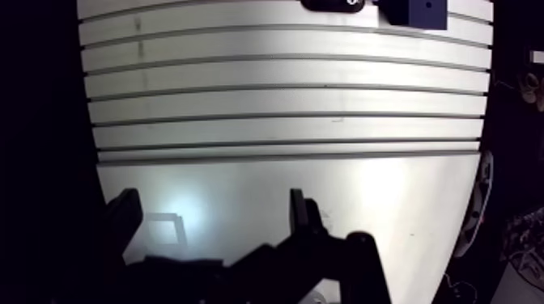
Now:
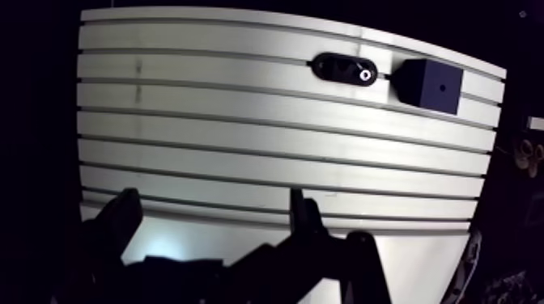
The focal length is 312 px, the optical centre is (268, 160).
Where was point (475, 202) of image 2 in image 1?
[482, 121]
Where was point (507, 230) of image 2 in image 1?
[521, 165]
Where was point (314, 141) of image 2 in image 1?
[314, 69]
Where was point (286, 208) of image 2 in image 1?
[296, 137]
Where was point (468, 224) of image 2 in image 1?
[477, 143]
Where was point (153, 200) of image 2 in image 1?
[165, 149]
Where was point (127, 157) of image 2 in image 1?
[137, 110]
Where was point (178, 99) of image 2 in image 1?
[179, 47]
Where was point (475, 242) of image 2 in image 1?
[487, 162]
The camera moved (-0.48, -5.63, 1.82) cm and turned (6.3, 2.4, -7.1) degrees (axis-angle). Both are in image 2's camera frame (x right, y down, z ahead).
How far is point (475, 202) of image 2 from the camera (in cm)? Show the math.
Same point in image 1: (482, 121)
Lens distortion: too large to triangulate
Depth by eye ≈ 54.4 cm
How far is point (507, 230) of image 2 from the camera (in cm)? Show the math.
Same point in image 1: (521, 165)
Lens distortion: too large to triangulate
Depth by eye ≈ 171.1 cm
